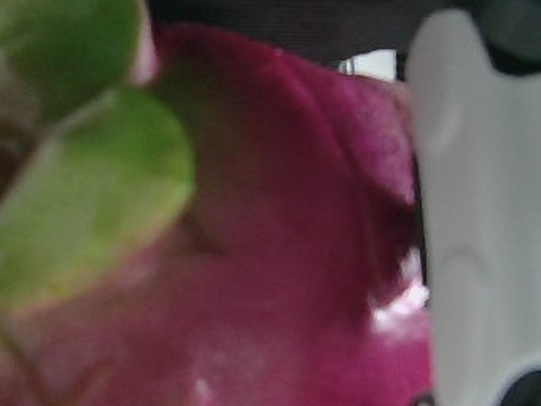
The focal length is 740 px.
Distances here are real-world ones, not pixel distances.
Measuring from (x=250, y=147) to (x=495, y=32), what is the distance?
0.096 ft

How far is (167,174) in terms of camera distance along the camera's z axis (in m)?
0.080

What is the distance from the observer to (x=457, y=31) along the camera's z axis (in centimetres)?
8.1

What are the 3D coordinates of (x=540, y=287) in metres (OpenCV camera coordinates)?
(0.026, 0.008, 0.073)

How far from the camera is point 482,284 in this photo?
0.246 feet

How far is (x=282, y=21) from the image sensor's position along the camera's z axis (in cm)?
10.3

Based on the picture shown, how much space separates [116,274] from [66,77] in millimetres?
24

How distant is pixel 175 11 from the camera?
99 mm

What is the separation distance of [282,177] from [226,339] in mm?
20

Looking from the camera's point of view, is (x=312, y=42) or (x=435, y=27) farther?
(x=312, y=42)

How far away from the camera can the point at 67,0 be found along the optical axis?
86 mm

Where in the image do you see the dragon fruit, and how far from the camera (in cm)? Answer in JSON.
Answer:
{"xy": [137, 296], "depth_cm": 8.3}

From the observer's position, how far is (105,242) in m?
0.079

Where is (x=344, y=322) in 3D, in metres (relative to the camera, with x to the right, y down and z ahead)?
(0.009, 0.015, 0.091)

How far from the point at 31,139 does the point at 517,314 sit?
0.056 m

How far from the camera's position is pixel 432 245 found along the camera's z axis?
0.082m

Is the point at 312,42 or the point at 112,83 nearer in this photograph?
the point at 112,83

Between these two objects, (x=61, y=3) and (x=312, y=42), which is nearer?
(x=61, y=3)
